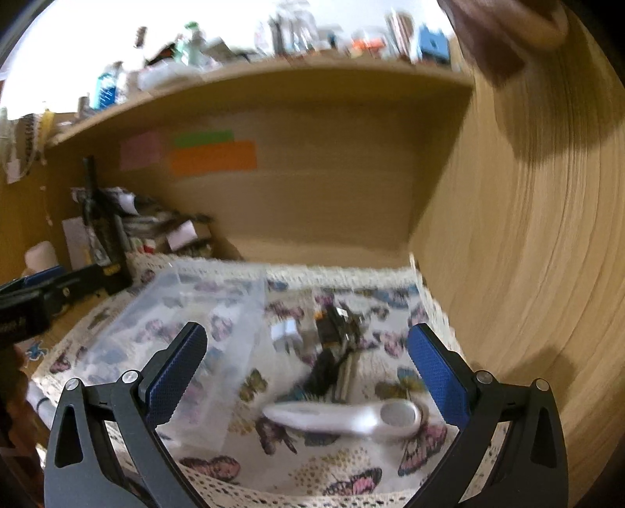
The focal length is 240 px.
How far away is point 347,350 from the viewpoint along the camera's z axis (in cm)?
27.7

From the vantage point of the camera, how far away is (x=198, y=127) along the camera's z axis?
41.0cm

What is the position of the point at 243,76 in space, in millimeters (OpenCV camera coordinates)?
(-69, -203, 204)

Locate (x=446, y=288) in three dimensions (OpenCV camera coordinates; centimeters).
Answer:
(19.3, 3.8, 29.0)

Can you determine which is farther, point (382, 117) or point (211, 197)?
point (211, 197)

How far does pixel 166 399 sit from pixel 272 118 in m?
0.462

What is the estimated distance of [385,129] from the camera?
0.386 m

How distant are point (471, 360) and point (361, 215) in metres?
0.337

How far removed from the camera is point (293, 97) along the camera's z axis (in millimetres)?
327

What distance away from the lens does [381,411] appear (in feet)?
0.582

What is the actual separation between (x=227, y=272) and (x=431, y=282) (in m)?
0.358

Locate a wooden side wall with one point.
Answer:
(527, 254)

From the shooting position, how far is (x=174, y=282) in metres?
0.401

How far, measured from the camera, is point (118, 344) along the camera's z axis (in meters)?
0.259

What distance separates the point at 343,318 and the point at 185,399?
0.241m

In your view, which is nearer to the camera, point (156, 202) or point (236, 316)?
point (236, 316)

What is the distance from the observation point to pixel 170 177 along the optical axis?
46.1 cm

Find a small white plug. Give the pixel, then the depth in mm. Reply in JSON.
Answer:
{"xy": [285, 332], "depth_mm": 282}

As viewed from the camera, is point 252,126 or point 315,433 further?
point 252,126
